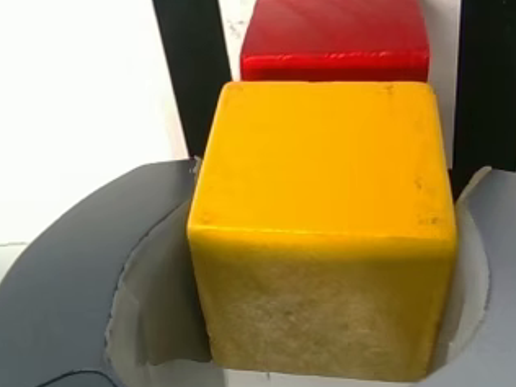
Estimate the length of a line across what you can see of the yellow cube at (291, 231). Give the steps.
Real size ~ 3.8 cm
Opposite edges: (186, 231), (456, 231)
Size in pixels = 456 - 186 = 270 px
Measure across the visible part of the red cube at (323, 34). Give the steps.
Real size ~ 4.0 cm
Opposite edges: (245, 34), (427, 34)
Size in pixels = 427 - 245 = 182 px
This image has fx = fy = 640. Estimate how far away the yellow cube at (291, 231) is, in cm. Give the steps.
Distance from the camera = focal length * real size / size in pixels = 640 * 3.8 / 270 = 9.0 cm
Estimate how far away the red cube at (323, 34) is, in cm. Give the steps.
Distance from the camera = focal length * real size / size in pixels = 640 * 4.0 / 182 = 14.1 cm
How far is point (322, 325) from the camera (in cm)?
10.2
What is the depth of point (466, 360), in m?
0.07
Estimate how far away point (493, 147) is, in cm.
18.4
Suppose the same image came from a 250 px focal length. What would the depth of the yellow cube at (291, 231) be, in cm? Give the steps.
Distance from the camera = focal length * real size / size in pixels = 250 * 3.8 / 270 = 3.5 cm
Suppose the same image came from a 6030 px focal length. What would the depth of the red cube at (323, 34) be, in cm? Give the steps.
Distance from the camera = focal length * real size / size in pixels = 6030 * 4.0 / 182 = 132.5 cm
